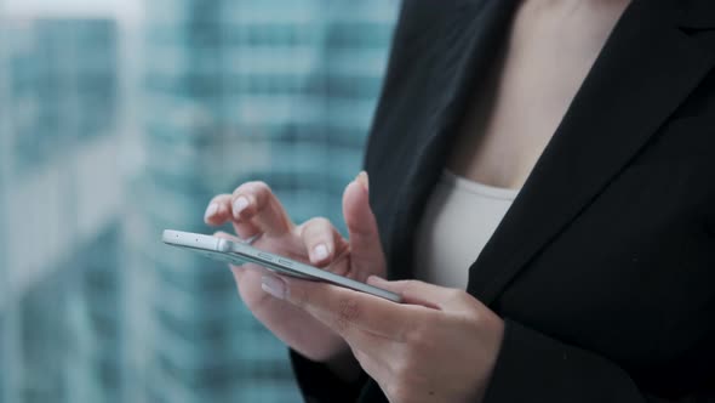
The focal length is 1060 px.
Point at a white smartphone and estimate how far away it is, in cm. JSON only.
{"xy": [266, 261], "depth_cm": 60.6}
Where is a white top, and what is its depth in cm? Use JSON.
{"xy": [457, 228], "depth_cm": 74.2}
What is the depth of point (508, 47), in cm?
80.9
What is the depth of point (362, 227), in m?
0.720
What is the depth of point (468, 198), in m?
0.750
